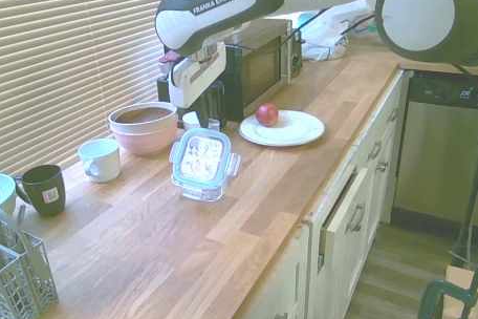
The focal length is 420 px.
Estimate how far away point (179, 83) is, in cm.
78.2
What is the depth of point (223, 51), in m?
0.912
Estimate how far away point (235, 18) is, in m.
0.575
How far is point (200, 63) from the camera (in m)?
0.824
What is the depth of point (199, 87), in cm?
84.3
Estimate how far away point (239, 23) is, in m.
0.579
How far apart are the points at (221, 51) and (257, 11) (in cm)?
36.0
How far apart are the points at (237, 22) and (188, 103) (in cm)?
26.3
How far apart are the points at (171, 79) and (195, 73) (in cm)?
6.5
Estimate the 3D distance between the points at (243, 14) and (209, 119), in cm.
38.4
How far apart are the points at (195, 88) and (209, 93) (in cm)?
7.9
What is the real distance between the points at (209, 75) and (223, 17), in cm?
28.8
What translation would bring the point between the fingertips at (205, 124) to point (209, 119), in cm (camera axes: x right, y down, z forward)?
0.7, -1.1, -1.6
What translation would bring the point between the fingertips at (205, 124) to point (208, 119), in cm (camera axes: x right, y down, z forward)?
0.5, -1.1, -2.1
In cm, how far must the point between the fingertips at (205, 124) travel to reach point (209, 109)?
4.0
